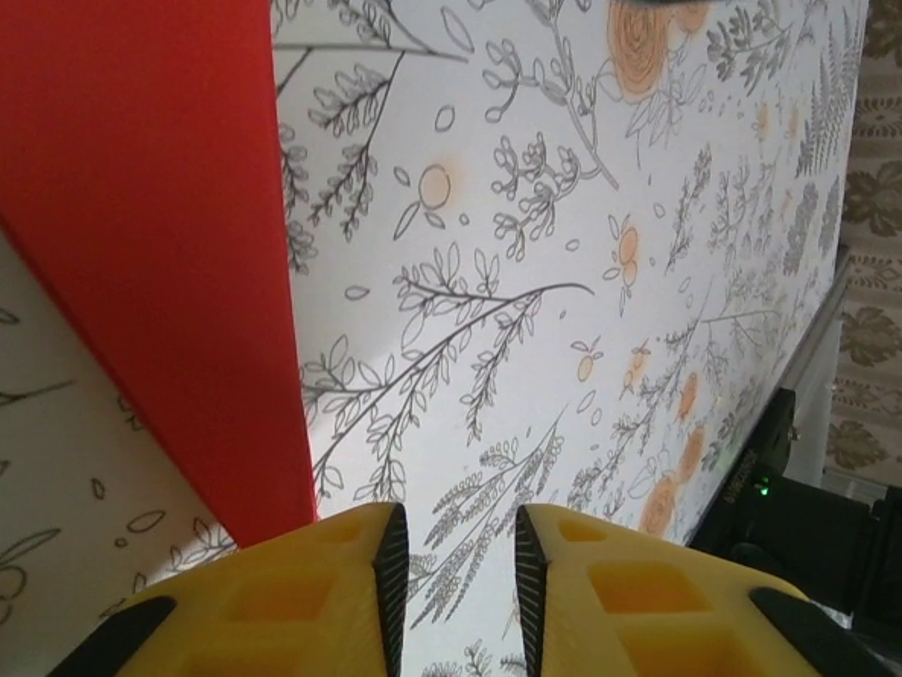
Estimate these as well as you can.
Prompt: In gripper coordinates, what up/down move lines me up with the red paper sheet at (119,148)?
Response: The TCP, moving up or down in the gripper frame to center on the red paper sheet at (119,148), needs to go 5.8 centimetres up.

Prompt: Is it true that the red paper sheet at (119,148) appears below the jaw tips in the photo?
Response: No.

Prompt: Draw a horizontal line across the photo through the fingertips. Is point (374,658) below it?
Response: Yes.

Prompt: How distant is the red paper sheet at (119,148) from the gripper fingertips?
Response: The Euclidean distance from the gripper fingertips to the red paper sheet at (119,148) is 7.3 centimetres.

